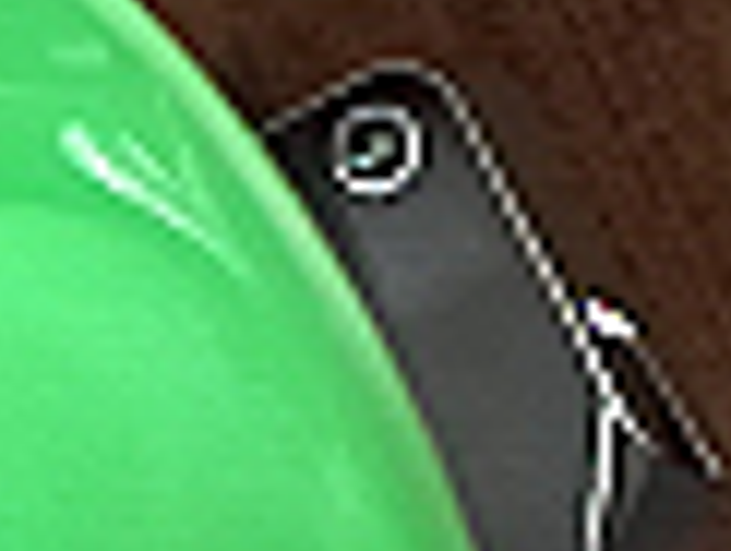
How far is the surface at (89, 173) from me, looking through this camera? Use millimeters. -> 164 mm
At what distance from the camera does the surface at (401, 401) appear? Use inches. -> 4.8 in
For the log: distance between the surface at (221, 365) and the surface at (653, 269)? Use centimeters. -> 75.4 cm
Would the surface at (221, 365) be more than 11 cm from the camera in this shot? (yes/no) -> yes
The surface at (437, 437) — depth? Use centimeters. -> 62.9 cm
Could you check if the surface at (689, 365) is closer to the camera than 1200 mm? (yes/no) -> yes
